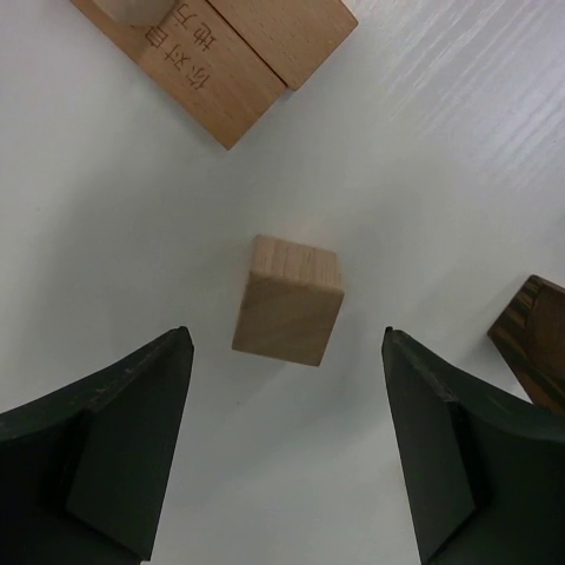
**Would you mind estimating how wide the small tan cube located at (x=288, y=299) is? Roughly is fine.**
About 3 centimetres.

**Let me know the depth of the small tan cube located at (x=288, y=299). Roughly is fine.**
About 14 centimetres.

